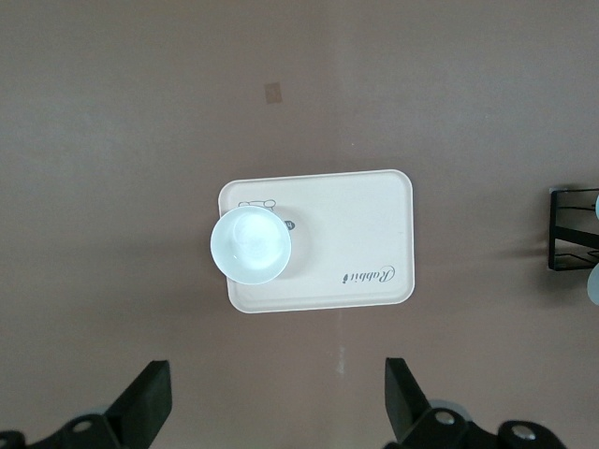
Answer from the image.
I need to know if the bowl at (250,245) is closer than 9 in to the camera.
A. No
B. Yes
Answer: A
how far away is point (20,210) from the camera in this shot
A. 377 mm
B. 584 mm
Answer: B
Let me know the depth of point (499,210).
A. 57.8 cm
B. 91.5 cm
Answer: A
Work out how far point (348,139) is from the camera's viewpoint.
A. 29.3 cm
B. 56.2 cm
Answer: B
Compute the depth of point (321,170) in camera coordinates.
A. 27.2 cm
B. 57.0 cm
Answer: B
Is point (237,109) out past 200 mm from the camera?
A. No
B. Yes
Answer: B
